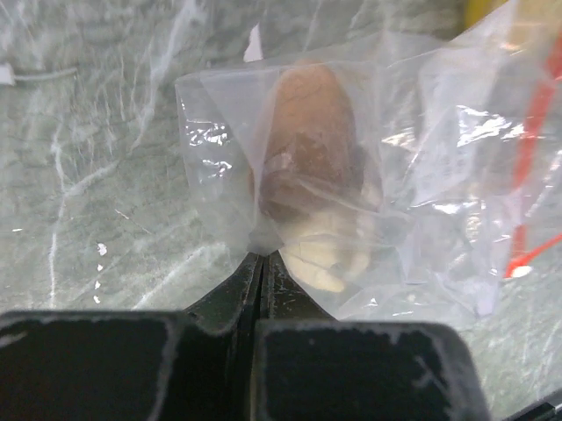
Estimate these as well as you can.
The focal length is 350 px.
1. Next: depth of the spot at pixel column 522, row 371 minus depth of the spot at pixel column 212, row 263. Reply in plain English.
Something like 18.8 centimeters.
2. Is the spot at pixel column 516, row 313 or is the spot at pixel column 82, row 71 the farther one from the camera? Reply in plain English.
The farther one is the spot at pixel column 516, row 313.
3. If you stretched a string from the spot at pixel column 210, row 54 straight to the spot at pixel column 516, row 313, how long would it be? Reply in plain English.
roughly 39.0 centimeters
